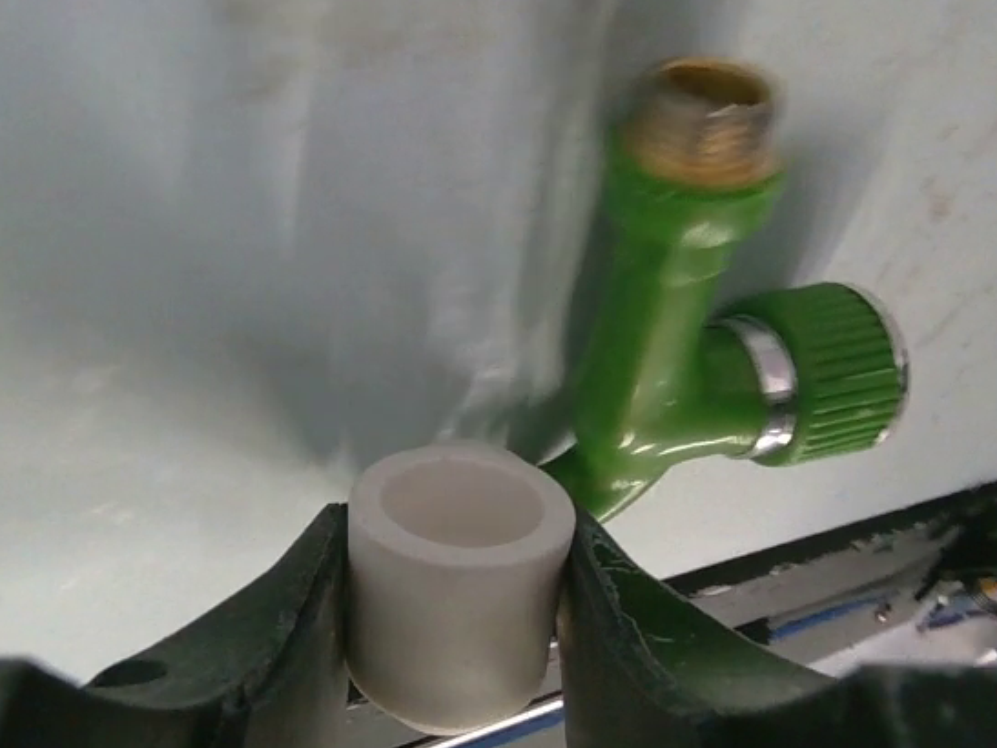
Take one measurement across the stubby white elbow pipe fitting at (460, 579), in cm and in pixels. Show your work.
Physical size ≈ 4.5 cm
Opposite edges: (458, 732), (463, 444)
Apparent size = √((463 − 458)² + (732 − 444)²) = 288 px
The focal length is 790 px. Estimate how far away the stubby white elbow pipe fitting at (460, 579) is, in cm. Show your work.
Distance = focal length × physical size / apparent size = 790 × 4.5 / 288 = 12.3 cm
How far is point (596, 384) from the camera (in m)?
0.15
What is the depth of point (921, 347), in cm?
23.9
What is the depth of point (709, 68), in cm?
11.5
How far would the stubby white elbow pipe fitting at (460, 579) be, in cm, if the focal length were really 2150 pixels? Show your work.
Distance = focal length × physical size / apparent size = 2150 × 4.5 / 288 = 33.6 cm
